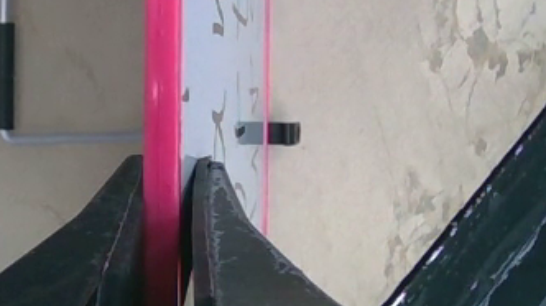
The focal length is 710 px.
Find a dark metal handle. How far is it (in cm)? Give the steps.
Position in the image: (4, 30)
Opposite edges: (4, 23), (4, 129)
Apparent size = 129 − 23 = 106 px
Physical size ≈ 5.3 cm
Depth = focal length × physical size / apparent size = 710 × 5.3 / 106 = 35.5 cm
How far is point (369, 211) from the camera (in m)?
0.478
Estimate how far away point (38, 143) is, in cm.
36.4
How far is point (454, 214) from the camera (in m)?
0.519
